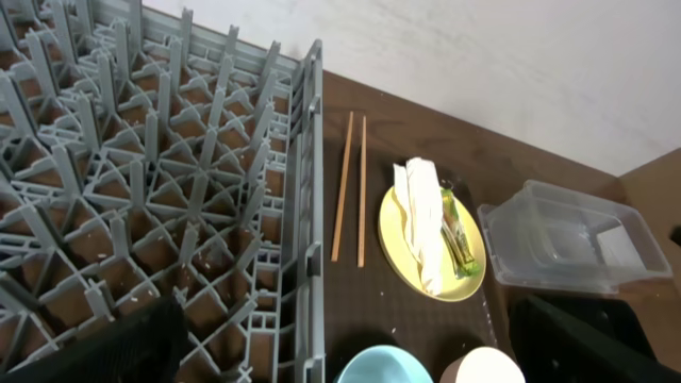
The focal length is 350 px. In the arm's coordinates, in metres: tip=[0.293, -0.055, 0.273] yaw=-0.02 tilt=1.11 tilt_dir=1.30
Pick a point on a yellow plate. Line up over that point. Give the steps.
Yellow plate: at (460, 288)
Spot straight below the gripper: below the image
Offset right in the image ≈ 0.316 m
Offset up in the image ≈ 0.131 m
Image right, in the arm's axes = (cos(yaw), sin(yaw)) = (cos(-0.02), sin(-0.02)) = (1.000, -0.020)
Image up, in the arm's axes = (-sin(yaw), cos(yaw)) = (0.020, 1.000)
Move = offset right × image right + offset up × image up = 0.316 × (1.000, -0.020) + 0.131 × (0.020, 1.000) = (0.319, 0.125) m
Goal = tip + move = (0.293, -0.055) + (0.319, 0.125) = (0.612, 0.070) m
Distance to move = √(0.319² + 0.125²) = 0.343 m
Already lined up (within 0.02 m)? 0.343 ≥ 0.02, so no
